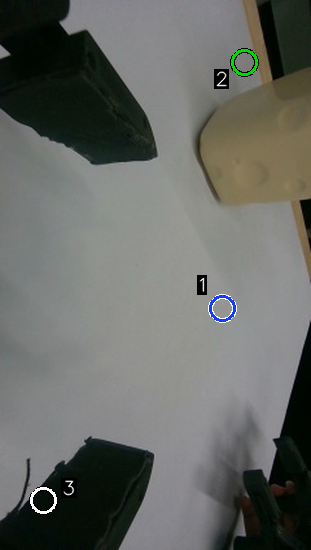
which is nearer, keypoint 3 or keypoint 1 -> Keypoint 3.
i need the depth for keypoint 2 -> 323 mm.
